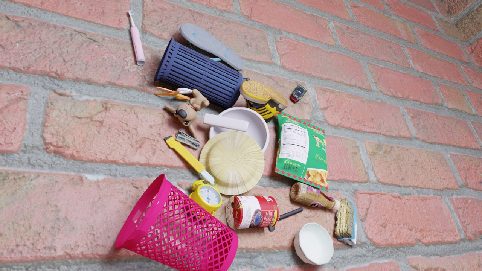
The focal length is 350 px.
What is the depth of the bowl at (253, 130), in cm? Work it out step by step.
Edges: (210, 127), (269, 141)
True size parallel to the image plane: about 18.2 cm
Apparent size = sqrt((269 - 210)^2 + (141 - 127)^2) = 61 px
Distance from the camera = focal length * true size / apparent size = 350 * 18.2 / 61 = 104.4 cm
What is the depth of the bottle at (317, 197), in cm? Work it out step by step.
Edges: (290, 189), (339, 206)
True size parallel to the image plane: about 16.4 cm
Apparent size = sqrt((339 - 290)^2 + (206 - 189)^2) = 52 px
Distance from the camera = focal length * true size / apparent size = 350 * 16.4 / 52 = 110.4 cm
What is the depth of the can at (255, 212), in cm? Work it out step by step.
Edges: (225, 212), (278, 212)
True size parallel to the image plane: about 14.4 cm
Apparent size = 278 - 225 = 53 px
Distance from the camera = focal length * true size / apparent size = 350 * 14.4 / 53 = 95.1 cm
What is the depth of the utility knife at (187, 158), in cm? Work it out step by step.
Edges: (166, 137), (214, 183)
True size parallel to the image plane: about 18.4 cm
Apparent size = sqrt((214 - 166)^2 + (183 - 137)^2) = 66 px
Distance from the camera = focal length * true size / apparent size = 350 * 18.4 / 66 = 97.6 cm
